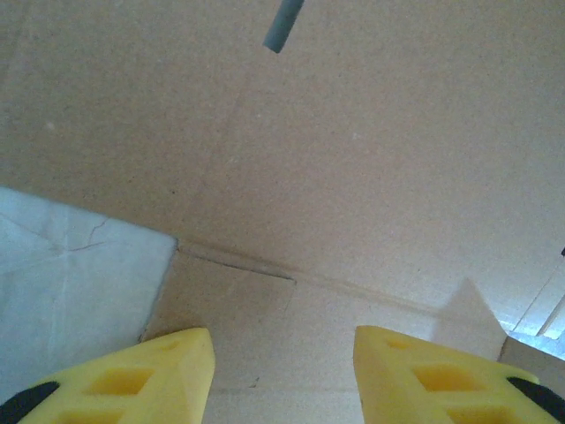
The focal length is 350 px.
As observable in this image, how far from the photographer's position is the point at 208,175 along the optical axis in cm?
8.6

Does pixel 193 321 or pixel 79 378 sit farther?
pixel 193 321

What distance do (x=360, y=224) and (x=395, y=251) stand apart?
0.074 ft

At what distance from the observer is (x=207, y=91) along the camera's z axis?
8.1cm

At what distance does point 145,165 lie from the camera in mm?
78

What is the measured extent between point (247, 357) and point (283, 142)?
0.213ft

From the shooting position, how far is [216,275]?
0.093 metres

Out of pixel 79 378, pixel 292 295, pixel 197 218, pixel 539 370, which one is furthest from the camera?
pixel 539 370

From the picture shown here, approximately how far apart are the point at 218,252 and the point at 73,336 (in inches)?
1.51

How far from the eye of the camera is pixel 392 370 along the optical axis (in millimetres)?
66

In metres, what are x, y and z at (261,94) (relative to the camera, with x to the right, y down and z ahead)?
(-0.004, -0.030, 0.088)

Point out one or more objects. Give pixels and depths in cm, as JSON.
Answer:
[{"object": "sheet", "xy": [71, 283], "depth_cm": 7.6}]

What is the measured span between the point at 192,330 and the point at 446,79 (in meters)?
0.116

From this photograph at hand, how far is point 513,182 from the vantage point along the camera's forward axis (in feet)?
0.527

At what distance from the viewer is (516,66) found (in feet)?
0.459

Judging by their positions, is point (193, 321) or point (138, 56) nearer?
point (138, 56)

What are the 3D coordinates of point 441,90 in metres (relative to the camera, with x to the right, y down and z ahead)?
(0.058, -0.043, 0.121)

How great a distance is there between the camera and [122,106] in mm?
73
